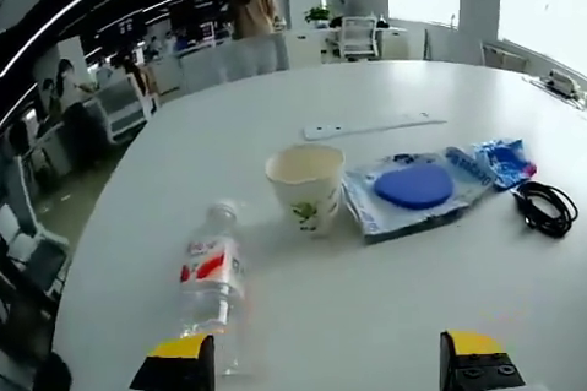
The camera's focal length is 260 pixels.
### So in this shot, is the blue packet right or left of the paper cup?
right

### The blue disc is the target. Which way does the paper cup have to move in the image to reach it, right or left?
right

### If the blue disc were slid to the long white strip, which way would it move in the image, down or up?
up

